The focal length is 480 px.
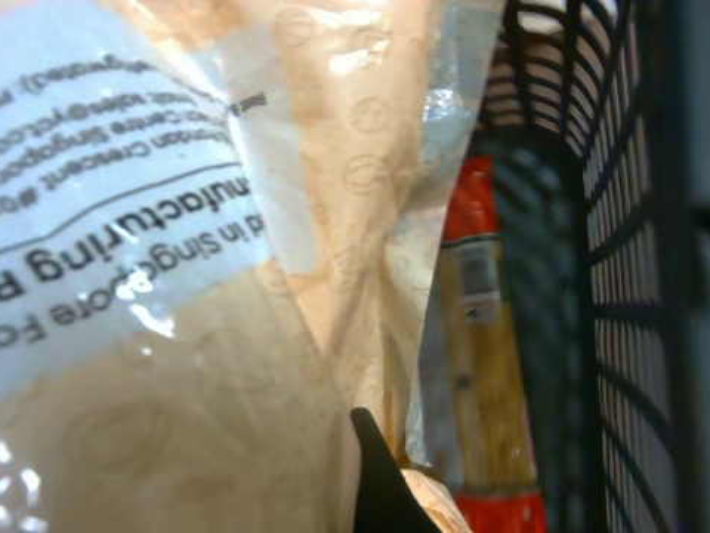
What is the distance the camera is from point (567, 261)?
1.177ft

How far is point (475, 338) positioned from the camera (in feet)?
1.188

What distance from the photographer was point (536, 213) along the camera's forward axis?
1.217 ft

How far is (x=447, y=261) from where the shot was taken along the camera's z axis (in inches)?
14.79

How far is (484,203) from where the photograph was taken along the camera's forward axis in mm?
380

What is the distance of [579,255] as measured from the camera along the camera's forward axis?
1.163 feet

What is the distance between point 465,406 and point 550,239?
0.455 ft

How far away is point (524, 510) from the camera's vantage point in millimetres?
338

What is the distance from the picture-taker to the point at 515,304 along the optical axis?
0.366 meters

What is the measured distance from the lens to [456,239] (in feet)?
1.237

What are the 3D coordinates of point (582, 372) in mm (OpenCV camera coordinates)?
(159, 74, 347)

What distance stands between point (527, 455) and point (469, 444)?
0.040 m

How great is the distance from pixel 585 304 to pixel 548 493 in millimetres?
136

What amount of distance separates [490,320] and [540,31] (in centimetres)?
19.4

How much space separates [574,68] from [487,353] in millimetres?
195

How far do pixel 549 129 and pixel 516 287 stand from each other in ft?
0.386

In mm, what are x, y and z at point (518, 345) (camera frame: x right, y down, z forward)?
(119, 58, 361)

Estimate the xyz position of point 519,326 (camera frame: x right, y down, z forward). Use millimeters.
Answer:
(121, 44, 363)
